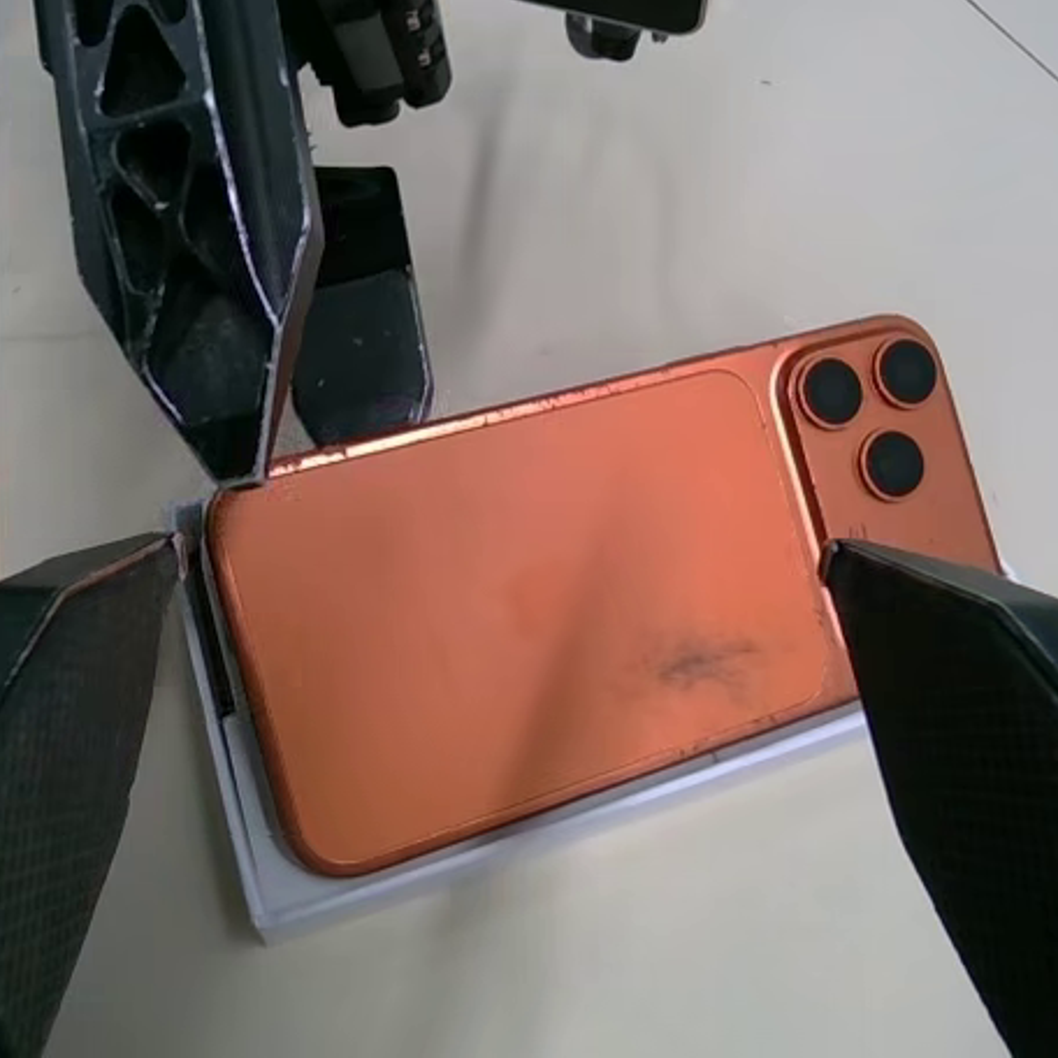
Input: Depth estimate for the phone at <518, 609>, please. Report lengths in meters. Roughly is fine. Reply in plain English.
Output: From the lens, the phone at <518, 609> is about 0.16 meters away.
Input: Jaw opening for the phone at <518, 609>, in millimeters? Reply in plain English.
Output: The breadth of the phone at <518, 609> is about 69 millimeters.
